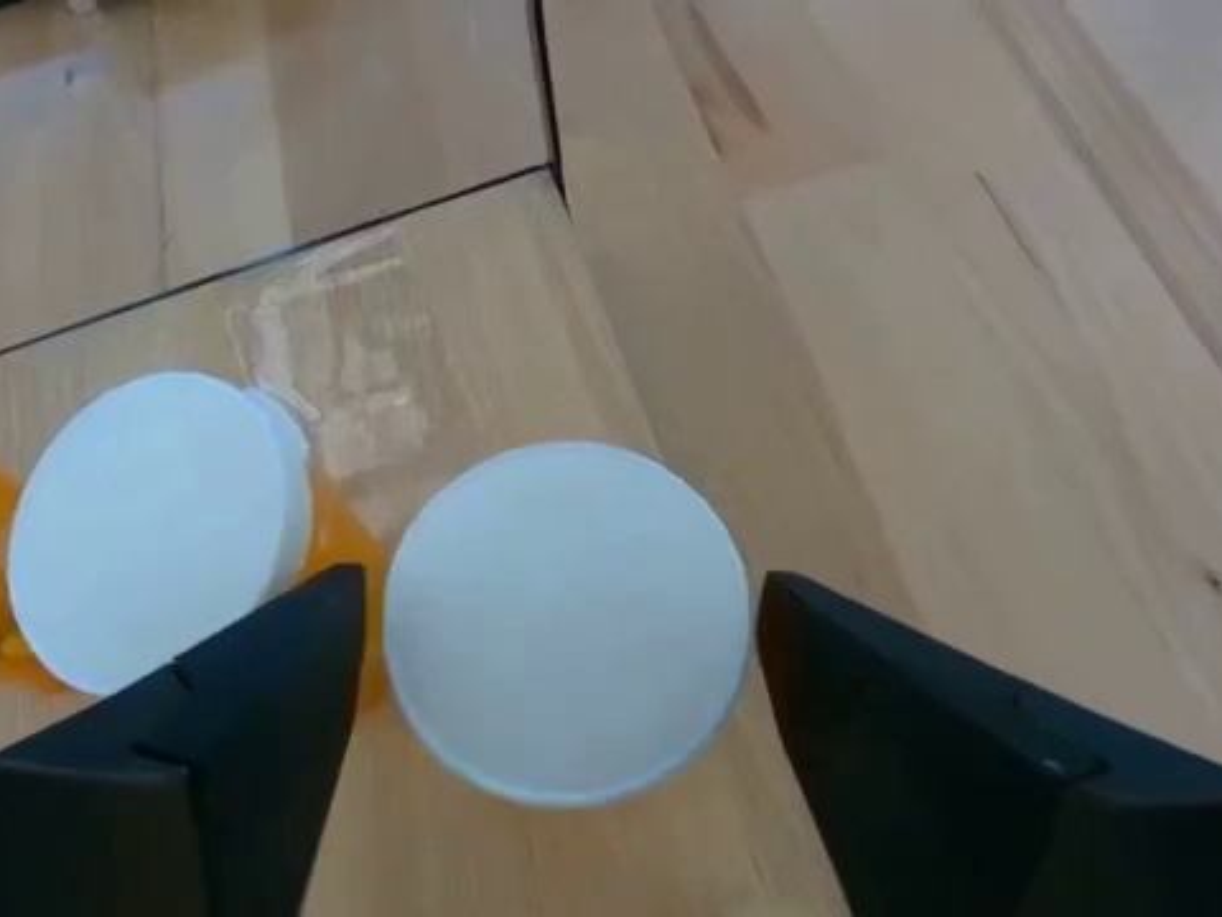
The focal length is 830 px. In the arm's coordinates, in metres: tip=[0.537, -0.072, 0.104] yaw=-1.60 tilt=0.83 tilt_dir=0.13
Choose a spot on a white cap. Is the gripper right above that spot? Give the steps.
White cap: pixel (571, 622)
Spot straight below the gripper: (567, 609)
Gap right in the image ≈ 0.000 m
Gap up in the image ≈ -0.002 m
Image right, in the arm's axes = (cos(yaw), sin(yaw)) = (cos(-1.60), sin(-1.60)) = (-0.029, -1.000)
Image up, in the arm's axes = (-sin(yaw), cos(yaw)) = (1.000, -0.029)
Move = gap right * image right + gap up * image up = 0.000 * (-0.029, -1.000) + (-0.002) * (1.000, -0.029) = (-0.002, 0.000) m
Target = tip + move = (0.537, -0.072) + (-0.002, 0.000) = (0.535, -0.072) m
Distance to move = sqrt((-0.002)^2 + 0.000^2) = 0.002 m
Lined up (within 0.02 m)? 0.002 < 0.02, so yes
